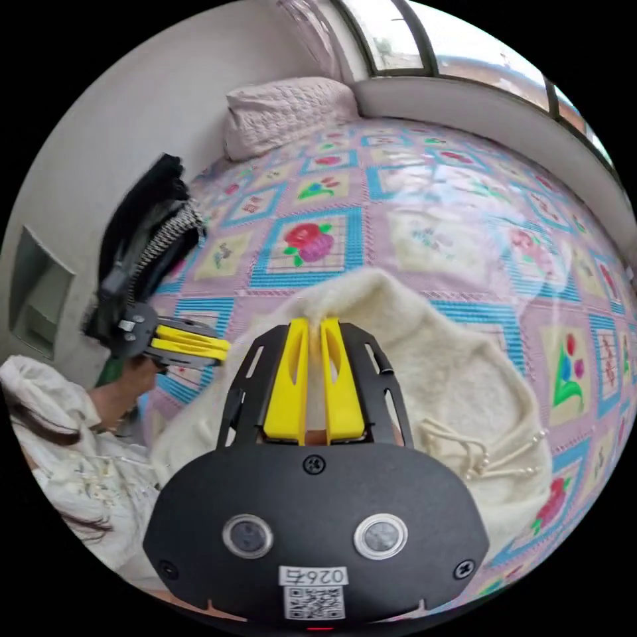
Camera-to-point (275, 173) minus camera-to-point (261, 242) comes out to 24.1 cm.
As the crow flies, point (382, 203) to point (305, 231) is 21.1 cm.
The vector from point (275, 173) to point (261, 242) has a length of 54.6 cm.
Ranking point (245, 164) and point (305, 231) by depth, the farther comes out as point (245, 164).
